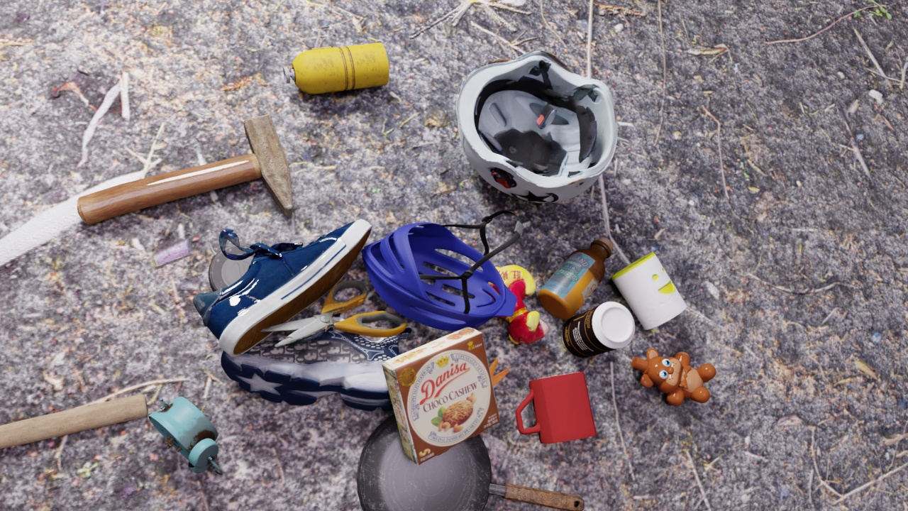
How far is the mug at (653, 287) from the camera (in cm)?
110.0
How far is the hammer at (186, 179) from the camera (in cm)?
96.9
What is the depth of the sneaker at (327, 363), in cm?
93.8
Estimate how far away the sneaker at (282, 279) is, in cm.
91.8
